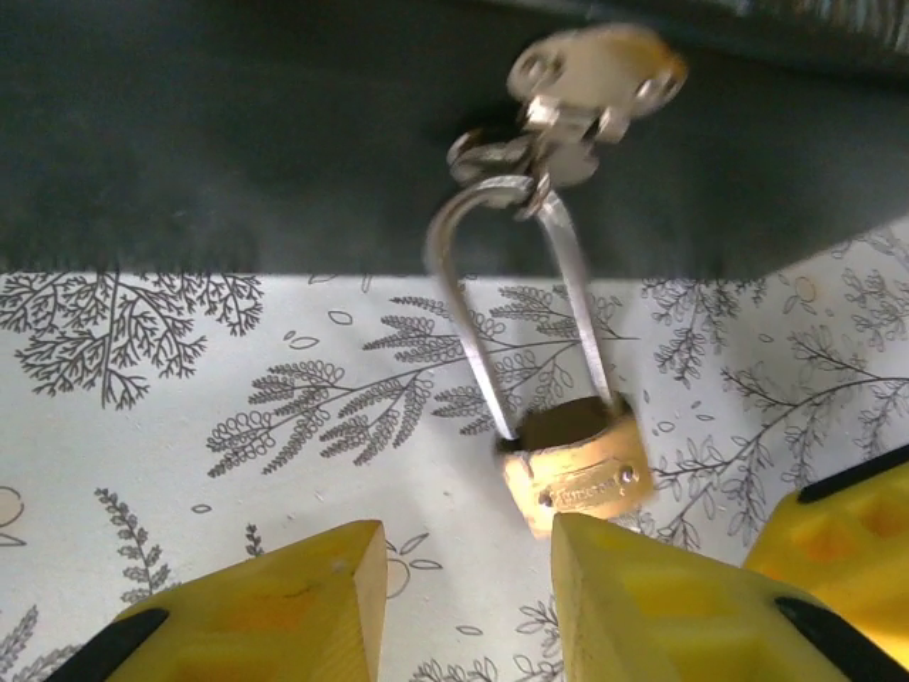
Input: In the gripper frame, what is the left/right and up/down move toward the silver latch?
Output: 15mm to the right, 71mm up
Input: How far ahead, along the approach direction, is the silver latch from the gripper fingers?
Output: approx. 11mm
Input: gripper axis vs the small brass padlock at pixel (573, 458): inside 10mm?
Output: nope
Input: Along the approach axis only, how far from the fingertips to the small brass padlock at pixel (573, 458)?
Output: approx. 25mm
